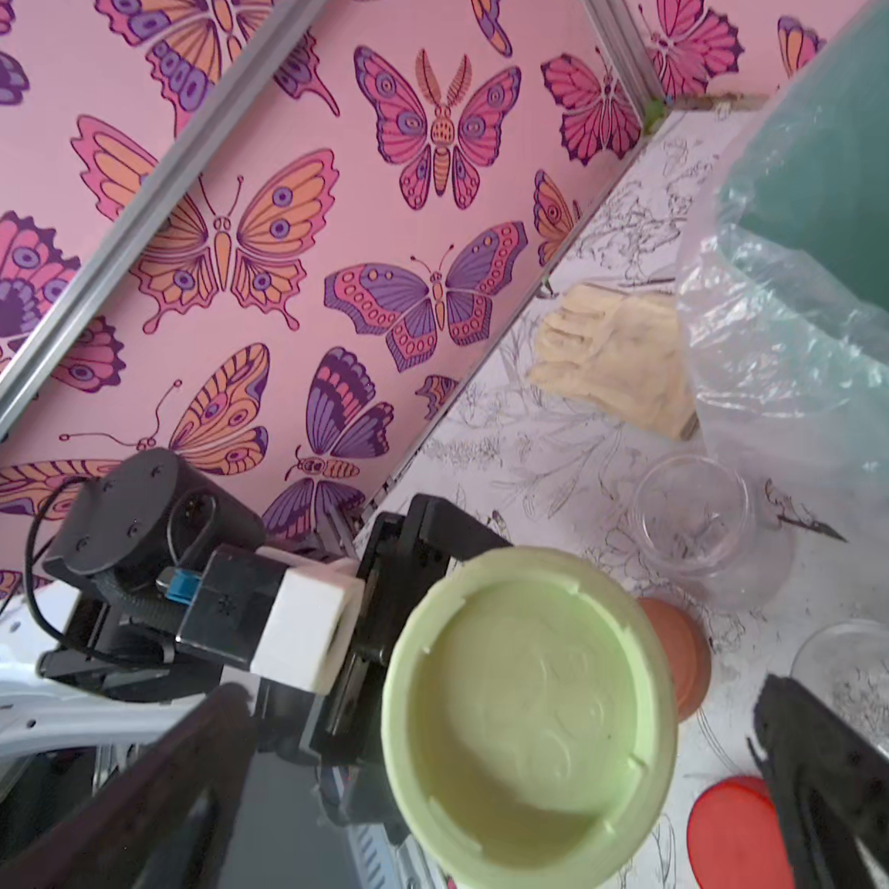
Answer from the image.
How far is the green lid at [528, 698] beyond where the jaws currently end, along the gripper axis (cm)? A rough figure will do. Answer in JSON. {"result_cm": 4}
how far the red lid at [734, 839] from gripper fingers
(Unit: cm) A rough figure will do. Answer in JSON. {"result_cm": 31}
